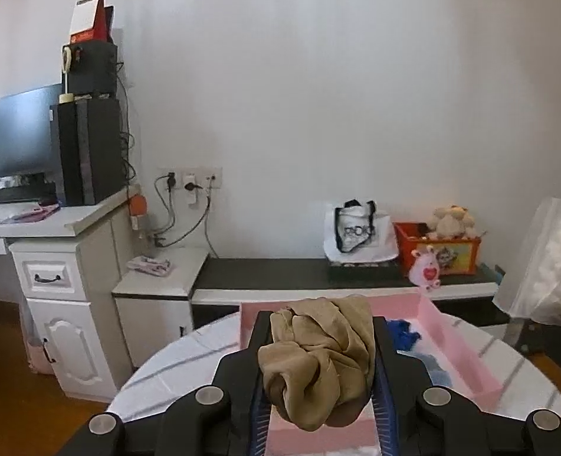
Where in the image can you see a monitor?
[17,141]

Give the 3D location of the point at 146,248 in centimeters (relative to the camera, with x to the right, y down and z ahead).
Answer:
(-76.3, 11.7, 202.6)

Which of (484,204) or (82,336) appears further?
(484,204)

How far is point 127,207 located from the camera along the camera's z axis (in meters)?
1.883

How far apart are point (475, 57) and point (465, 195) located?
0.831 metres

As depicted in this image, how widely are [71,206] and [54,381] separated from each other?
0.957m

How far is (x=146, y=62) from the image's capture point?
6.076 feet

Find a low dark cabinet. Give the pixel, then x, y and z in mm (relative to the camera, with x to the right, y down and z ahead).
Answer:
(317, 277), at (183, 245, 1845)

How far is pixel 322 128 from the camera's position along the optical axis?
1.947 meters

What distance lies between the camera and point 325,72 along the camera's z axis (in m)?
1.852

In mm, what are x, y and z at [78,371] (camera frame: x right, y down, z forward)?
(-1016, 698, 1570)

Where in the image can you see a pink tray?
[459,360]

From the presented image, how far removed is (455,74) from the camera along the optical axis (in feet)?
5.945

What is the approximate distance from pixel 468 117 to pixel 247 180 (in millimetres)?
1317

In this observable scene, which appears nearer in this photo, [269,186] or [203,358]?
[203,358]

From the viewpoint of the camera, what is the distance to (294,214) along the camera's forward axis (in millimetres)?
2103

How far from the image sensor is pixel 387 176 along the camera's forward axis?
6.622ft

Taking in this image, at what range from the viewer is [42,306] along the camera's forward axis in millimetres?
1465

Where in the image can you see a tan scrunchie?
(317, 365)

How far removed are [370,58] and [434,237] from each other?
1.015m

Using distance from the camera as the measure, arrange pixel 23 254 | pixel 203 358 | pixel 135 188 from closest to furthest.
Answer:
1. pixel 203 358
2. pixel 23 254
3. pixel 135 188
